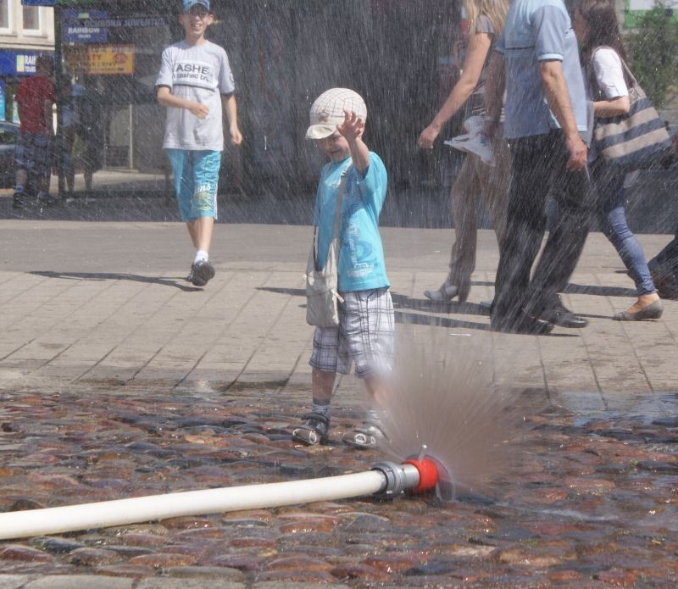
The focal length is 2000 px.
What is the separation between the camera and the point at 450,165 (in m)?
33.1

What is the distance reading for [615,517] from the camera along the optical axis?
622cm

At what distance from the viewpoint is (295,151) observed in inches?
1207

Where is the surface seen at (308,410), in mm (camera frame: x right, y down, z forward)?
(-134, 504, 8673)

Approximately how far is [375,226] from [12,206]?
1985 centimetres

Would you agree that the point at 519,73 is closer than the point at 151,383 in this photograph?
No

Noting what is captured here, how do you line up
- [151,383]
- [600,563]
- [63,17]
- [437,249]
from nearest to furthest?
[600,563], [151,383], [437,249], [63,17]

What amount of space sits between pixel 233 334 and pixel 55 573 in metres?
6.29

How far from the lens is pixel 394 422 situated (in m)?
7.13

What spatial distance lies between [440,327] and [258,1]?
1727 cm

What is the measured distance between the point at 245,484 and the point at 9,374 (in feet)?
11.1

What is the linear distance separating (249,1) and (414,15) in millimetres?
4866

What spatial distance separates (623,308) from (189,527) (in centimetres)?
731

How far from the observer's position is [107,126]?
28.0 metres

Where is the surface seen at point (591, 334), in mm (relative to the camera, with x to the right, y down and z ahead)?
(1449, 229, 11473)

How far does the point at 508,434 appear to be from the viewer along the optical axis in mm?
7028

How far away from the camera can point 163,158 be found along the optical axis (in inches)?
1084

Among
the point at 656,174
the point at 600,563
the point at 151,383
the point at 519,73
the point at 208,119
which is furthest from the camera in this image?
the point at 656,174

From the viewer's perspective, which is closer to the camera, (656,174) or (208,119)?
(208,119)

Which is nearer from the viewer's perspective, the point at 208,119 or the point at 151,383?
the point at 151,383

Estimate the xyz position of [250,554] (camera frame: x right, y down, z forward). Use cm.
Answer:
(-25, 72, 553)

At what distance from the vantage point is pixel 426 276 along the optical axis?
14.9m

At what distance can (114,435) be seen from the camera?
308 inches
